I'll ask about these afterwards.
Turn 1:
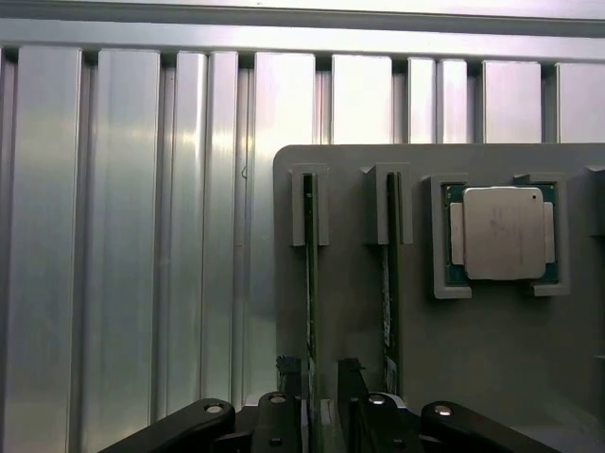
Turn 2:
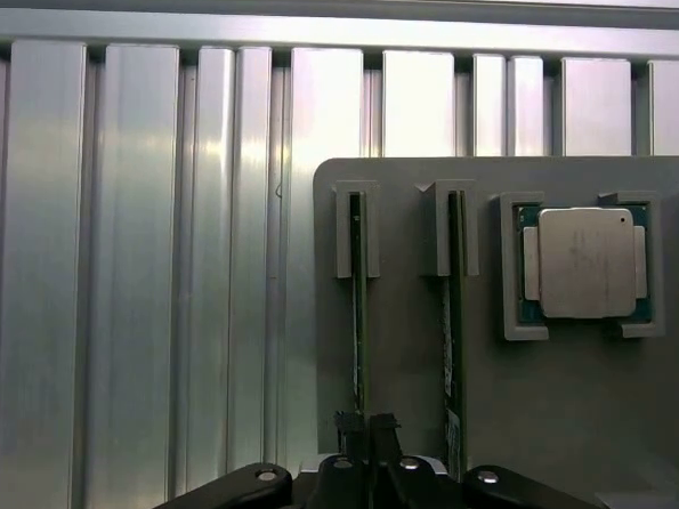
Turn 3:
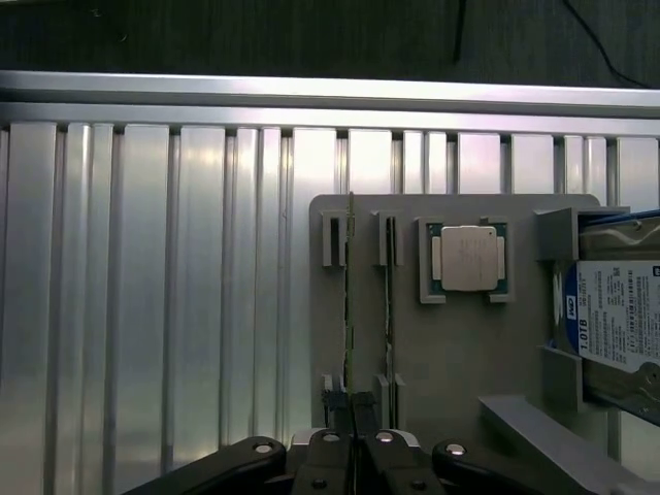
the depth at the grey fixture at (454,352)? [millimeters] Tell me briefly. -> 278 millimetres or so.
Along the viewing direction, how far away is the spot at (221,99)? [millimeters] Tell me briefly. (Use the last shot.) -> Depth: 292 millimetres.
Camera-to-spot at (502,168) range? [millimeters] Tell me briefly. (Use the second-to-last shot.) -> Looks like 187 millimetres.
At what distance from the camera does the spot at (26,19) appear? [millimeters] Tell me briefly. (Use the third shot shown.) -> Looks like 1117 millimetres.
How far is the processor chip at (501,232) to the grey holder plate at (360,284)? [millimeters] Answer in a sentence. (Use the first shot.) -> That's roughly 68 millimetres.
